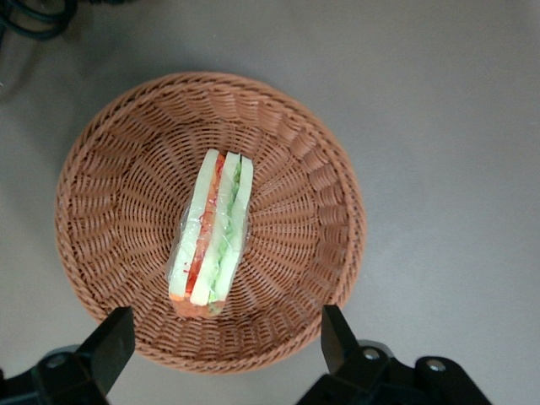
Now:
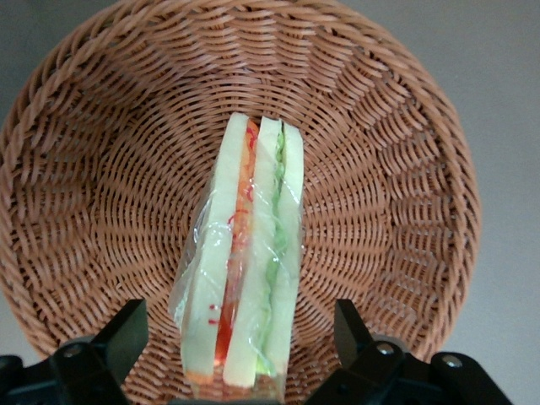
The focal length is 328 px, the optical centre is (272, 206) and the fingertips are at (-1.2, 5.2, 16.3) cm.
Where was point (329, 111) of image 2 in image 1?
[274, 148]
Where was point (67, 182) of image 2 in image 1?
[101, 191]
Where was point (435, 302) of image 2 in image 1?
[339, 275]
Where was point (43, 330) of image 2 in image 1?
[85, 286]
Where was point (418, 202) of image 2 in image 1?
[331, 209]
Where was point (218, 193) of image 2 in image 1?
[194, 201]
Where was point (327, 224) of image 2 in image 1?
[272, 223]
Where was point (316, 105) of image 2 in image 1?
[265, 144]
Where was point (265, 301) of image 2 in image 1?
[216, 263]
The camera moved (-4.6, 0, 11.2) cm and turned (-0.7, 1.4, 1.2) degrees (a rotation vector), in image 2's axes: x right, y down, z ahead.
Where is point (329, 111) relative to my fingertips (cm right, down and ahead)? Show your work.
In image 1: (274, 148)
Lens distortion: small
Corrected for the turn = (274, 148) rotated by (0.7, -1.4, -1.2) degrees = (265, 144)
Disparity in x = 265 - 329 = -64 px
Pixels from centre = 265 - 272 = -7 px
Depth = (focal length · move right - pixels from centre · move ahead) / disparity = (328 · (-4.6) - (-7) · 11.2) / (-64) = (-1508.8 - (-78.4)) / (-64) = -1430.4 / (-64) = 22.4 cm
Right of the camera = (x - centre x) · depth / focal length = (329 - 272) · 22.4 / 328 = 3.9 cm
Down from the camera = (y - centre y) · depth / focal length = (111 - 206) · 22.4 / 328 = -6.5 cm
Offset = (right, down, depth) - fingertips = (3.9, -6.5, 22.4) - (-1.2, 5.2, 16.3) = (5.1, -11.7, 6.1) cm
Would the fingertips close on that exact spot? no
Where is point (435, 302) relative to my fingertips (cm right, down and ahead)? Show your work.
In image 1: (339, 275)
Lens distortion: small
Corrected for the turn = (339, 275) rotated by (0.7, -1.4, -1.2) degrees = (332, 269)
Disparity in x = 332 - 435 = -103 px
Pixels from centre = 332 - 272 = 60 px
Depth = (focal length · move right - pixels from centre · move ahead) / disparity = (328 · (-4.6) - 60 · 11.2) / (-103) = (-1508.8 - 672) / (-103) = -2180.8 / (-103) = 21.2 cm
Right of the camera = (x - centre x) · depth / focal length = (435 - 272) · 21.2 / 328 = 10.5 cm
Down from the camera = (y - centre y) · depth / focal length = (302 - 206) · 21.2 / 328 = 6.2 cm
Offset = (right, down, depth) - fingertips = (10.5, 6.2, 21.2) - (-1.2, 5.2, 16.3) = (11.7, 1.0, 4.9) cm
Would the fingertips close on that exact spot? no
